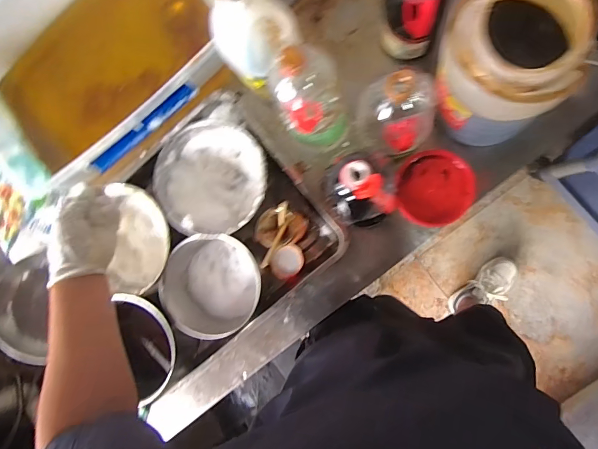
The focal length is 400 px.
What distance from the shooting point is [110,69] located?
823mm

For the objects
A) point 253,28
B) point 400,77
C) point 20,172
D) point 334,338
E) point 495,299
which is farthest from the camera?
point 495,299

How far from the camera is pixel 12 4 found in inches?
28.10

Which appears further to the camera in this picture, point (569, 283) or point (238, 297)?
point (569, 283)

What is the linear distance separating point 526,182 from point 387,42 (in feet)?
3.263

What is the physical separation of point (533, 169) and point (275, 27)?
1101mm

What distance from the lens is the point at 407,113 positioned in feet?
1.753

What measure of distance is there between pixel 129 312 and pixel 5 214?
28.9cm

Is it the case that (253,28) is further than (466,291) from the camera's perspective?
No

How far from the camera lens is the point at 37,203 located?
0.779m

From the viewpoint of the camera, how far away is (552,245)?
1.365m

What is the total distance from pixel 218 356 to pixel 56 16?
695mm

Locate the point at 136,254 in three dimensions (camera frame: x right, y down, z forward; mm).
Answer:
(-317, 59, 803)

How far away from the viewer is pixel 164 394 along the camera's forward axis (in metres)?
0.759

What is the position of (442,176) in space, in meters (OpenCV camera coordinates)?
(0.264, -0.089, 0.728)

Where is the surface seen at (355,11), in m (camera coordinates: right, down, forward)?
(0.111, -0.413, 0.776)

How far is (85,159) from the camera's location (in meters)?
0.676

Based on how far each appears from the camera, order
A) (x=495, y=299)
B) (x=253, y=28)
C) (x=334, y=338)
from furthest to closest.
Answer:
(x=495, y=299) → (x=334, y=338) → (x=253, y=28)

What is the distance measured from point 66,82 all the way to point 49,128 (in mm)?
100

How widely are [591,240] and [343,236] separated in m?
1.175

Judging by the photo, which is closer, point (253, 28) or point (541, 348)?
point (253, 28)

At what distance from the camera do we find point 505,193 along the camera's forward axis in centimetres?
142.8

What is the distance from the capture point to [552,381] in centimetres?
136.4
